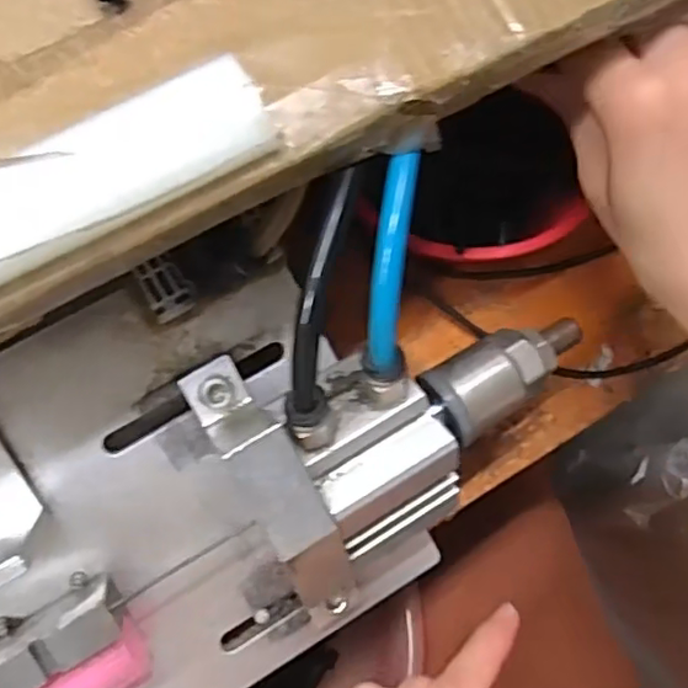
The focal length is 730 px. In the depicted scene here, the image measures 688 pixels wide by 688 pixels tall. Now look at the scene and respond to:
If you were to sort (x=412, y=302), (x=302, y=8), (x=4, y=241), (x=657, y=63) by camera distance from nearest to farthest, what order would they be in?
(x=4, y=241) < (x=302, y=8) < (x=657, y=63) < (x=412, y=302)

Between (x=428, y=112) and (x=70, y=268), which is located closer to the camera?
(x=70, y=268)

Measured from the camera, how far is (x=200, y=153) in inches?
7.18

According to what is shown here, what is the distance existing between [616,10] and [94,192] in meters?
0.156

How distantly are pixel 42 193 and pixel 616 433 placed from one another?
666 millimetres

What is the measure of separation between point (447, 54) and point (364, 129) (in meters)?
0.031

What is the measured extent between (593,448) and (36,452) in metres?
0.609

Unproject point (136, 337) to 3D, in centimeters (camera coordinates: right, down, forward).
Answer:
(-7.7, -0.2, 26.6)

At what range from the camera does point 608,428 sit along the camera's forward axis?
73.6cm

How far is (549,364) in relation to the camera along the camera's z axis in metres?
0.266

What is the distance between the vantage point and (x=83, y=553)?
0.268 m

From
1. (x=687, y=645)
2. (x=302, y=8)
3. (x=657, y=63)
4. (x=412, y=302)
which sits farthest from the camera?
(x=687, y=645)

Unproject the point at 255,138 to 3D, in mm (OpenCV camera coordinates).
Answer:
(-23, -53, 186)

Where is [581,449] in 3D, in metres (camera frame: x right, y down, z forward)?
(0.239, 0.107, 0.749)

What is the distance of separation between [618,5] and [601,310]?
162 mm

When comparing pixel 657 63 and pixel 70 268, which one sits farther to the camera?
pixel 657 63

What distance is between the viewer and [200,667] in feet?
0.910

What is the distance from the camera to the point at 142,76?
0.629 ft

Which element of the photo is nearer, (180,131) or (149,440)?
(180,131)

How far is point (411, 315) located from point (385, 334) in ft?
0.407

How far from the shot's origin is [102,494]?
26.9 cm

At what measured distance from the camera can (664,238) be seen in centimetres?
24.7

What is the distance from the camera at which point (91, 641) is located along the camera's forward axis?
23.6 cm
